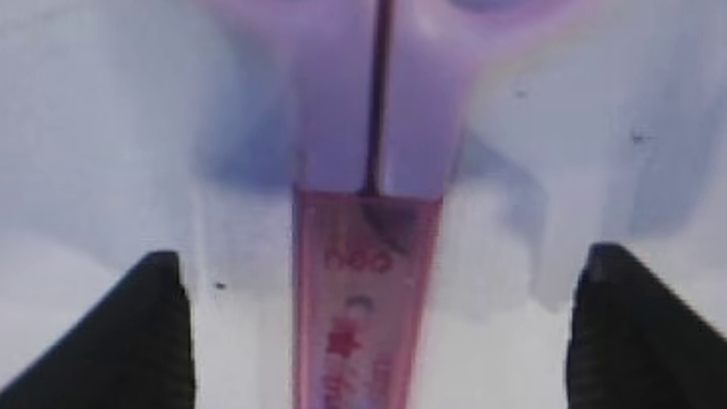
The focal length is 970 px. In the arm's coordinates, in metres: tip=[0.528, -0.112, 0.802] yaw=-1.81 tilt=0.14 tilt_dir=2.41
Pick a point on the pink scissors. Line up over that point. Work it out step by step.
Pink scissors: at (382, 50)
Going straight down, the gripper lands at: (374, 272)
Offset right in the picture ≈ 0.001 m
Offset up in the picture ≈ 0.029 m
Picture right, in the arm's axes = (cos(yaw), sin(yaw)) = (cos(-1.81), sin(-1.81)) = (-0.237, -0.972)
Picture up, in the arm's axes = (-sin(yaw), cos(yaw)) = (0.972, -0.237)
Move = offset right × picture right + offset up × picture up = 0.001 × (-0.237, -0.972) + 0.029 × (0.972, -0.237) = (0.028, -0.008) m
Goal = tip + move = (0.528, -0.112) + (0.028, -0.008) = (0.556, -0.120) m
Length of the move = √(0.028² + (-0.008)²) = 0.029 m
Already lined up (within 0.02 m)? 0.029 ≥ 0.02, so no
